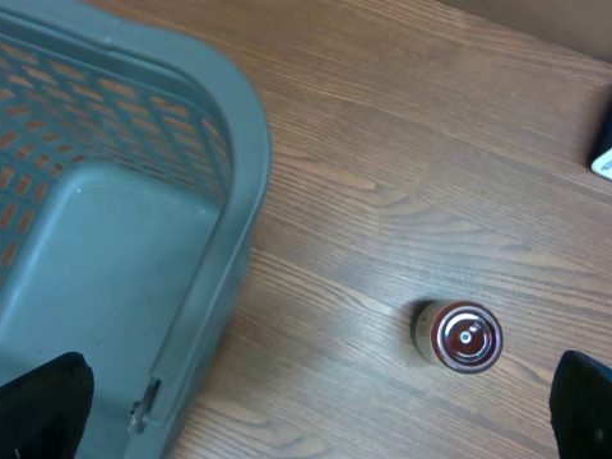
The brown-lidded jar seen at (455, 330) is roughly 77 mm across.
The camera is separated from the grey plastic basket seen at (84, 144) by 410 mm.
